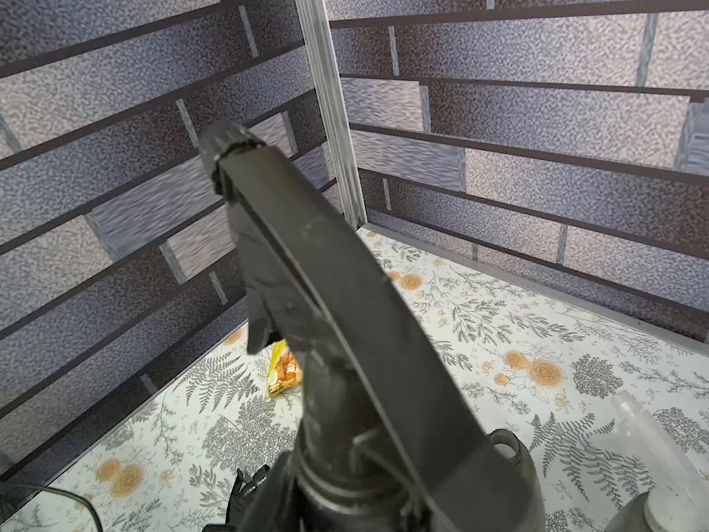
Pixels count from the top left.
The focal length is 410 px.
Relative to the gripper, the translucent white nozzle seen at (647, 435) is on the right.
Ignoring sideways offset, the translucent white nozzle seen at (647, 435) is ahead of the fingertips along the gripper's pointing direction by 5 in.
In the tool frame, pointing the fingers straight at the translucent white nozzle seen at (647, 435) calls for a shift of 7 in to the right and 6 in down.
